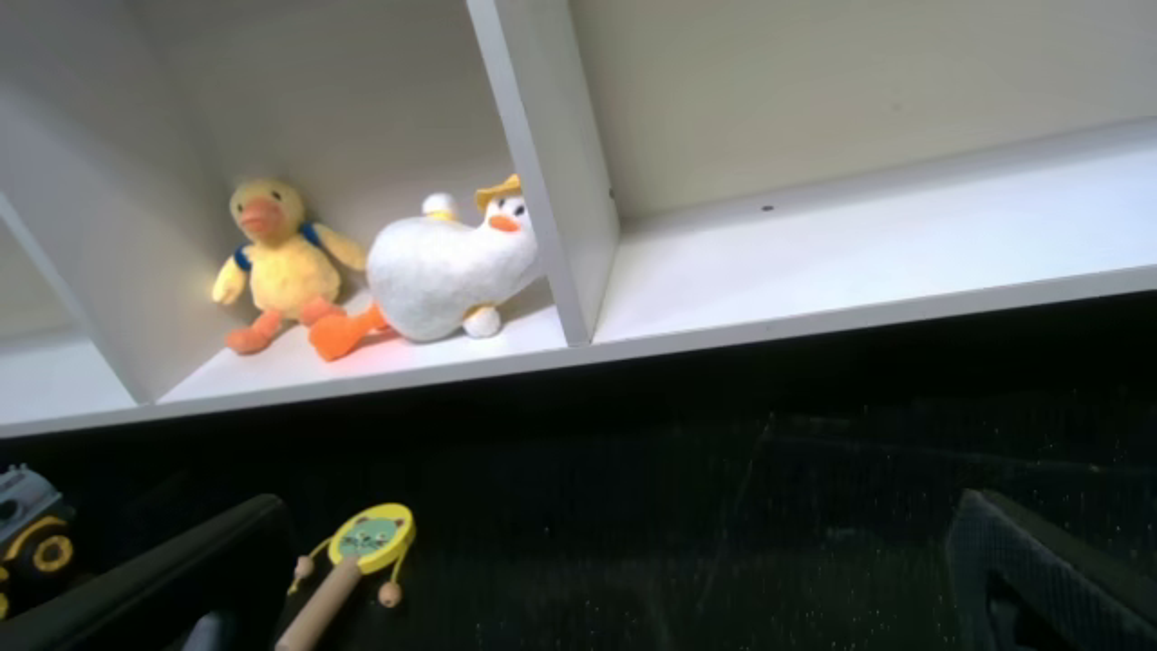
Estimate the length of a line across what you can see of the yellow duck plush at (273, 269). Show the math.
Real span ≈ 8.8 cm
Endpoints: (227, 260), (339, 283)
Apparent span = √((339 − 227)² + (283 − 260)²) = 114 px
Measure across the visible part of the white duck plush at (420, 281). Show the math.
Real span ≈ 7.5 cm
Endpoints: (405, 219), (434, 338)
Apparent span = √((434 − 405)² + (338 − 219)²) = 122 px
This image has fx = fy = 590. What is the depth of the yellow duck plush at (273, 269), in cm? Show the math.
Depth = focal length × real span ÷ apparent span = 590 × 8.8 ÷ 114 = 45.5 cm
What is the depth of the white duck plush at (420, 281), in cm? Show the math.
Depth = focal length × real span ÷ apparent span = 590 × 7.5 ÷ 122 = 36.3 cm
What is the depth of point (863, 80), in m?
0.415
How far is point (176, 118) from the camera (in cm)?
45.3
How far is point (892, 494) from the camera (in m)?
0.293
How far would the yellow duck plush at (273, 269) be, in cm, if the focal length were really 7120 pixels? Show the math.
Depth = focal length × real span ÷ apparent span = 7120 × 8.8 ÷ 114 = 549.6 cm
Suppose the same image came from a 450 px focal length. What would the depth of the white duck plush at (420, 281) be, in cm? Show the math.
Depth = focal length × real span ÷ apparent span = 450 × 7.5 ÷ 122 = 27.7 cm
